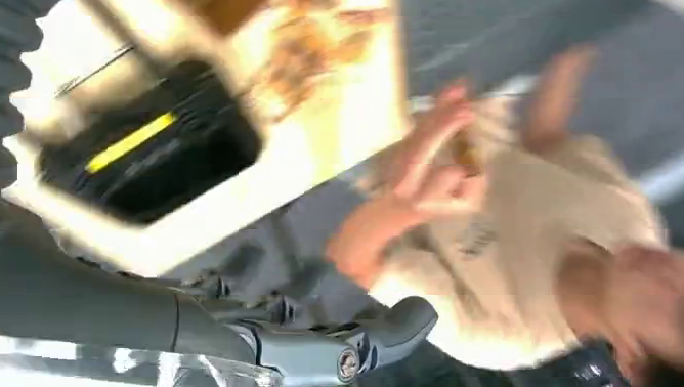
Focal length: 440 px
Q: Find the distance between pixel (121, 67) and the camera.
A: Close to 37.0 centimetres.
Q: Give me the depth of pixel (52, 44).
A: Roughly 33.4 centimetres.
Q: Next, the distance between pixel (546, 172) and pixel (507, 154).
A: ~8.1 centimetres
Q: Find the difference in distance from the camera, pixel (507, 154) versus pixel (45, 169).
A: Just about 53.2 centimetres.
